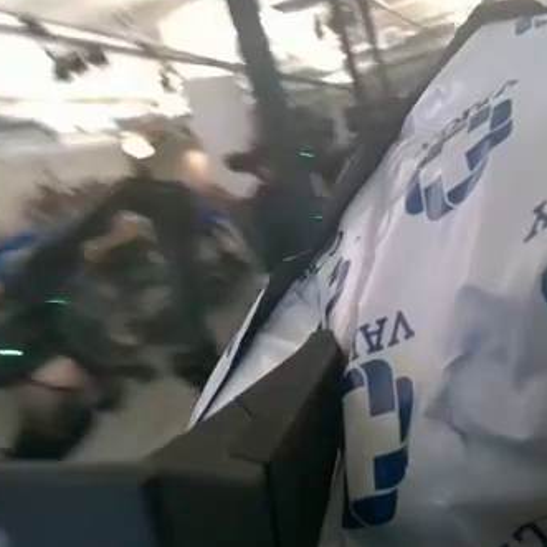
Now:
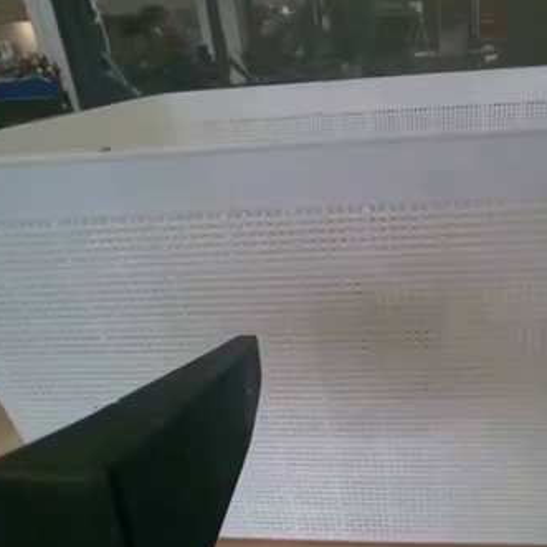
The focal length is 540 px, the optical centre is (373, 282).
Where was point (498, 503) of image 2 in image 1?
out of view
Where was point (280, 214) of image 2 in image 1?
out of view
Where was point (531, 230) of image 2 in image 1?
out of view
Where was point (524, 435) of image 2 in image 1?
out of view
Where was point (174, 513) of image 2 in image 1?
on the gripper
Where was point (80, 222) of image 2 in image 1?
out of view
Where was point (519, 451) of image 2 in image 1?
out of view
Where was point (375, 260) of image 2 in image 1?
out of view
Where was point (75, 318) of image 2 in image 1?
out of view
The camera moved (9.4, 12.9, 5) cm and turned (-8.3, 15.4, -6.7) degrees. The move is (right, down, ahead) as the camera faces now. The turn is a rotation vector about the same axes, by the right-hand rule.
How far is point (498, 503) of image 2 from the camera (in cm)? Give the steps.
Same point in image 1: out of view, so can't triangulate
Depth by eye ≈ 25.2 cm
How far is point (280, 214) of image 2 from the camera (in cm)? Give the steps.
Same point in image 1: out of view, so can't triangulate
Depth by eye ≈ 19.0 cm
